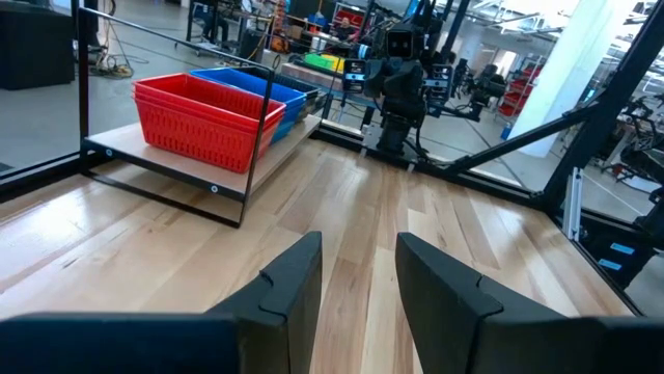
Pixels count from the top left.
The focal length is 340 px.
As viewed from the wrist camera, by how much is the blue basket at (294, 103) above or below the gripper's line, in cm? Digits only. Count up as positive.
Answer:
0.6
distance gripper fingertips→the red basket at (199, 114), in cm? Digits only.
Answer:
32.5
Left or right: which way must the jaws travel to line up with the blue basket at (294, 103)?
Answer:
left
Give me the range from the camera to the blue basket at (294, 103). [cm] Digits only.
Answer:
50.4
